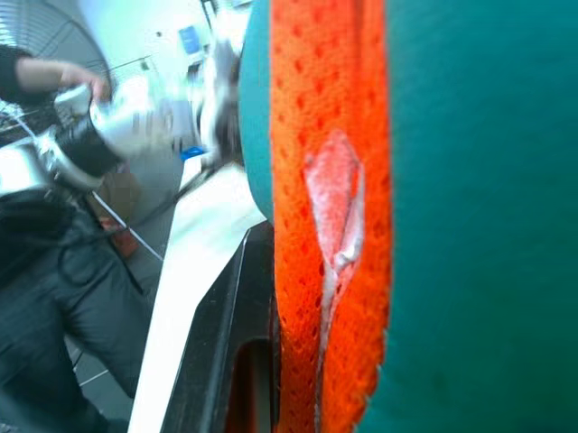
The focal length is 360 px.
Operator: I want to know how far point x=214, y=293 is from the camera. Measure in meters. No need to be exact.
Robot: 0.07 meters.
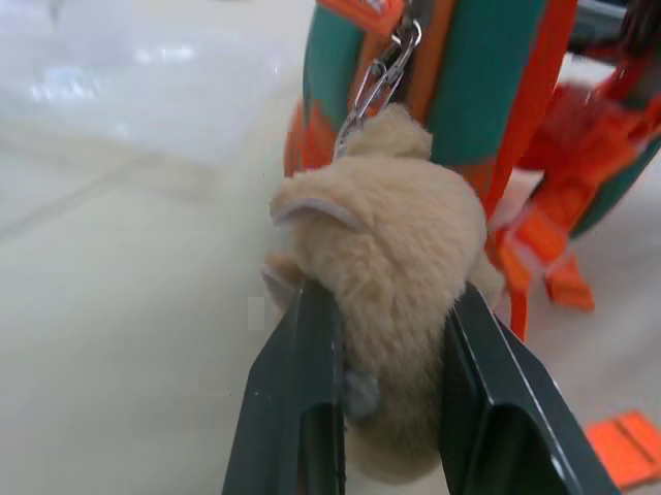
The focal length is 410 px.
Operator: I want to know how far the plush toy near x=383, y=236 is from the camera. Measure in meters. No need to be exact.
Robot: 0.07 meters.
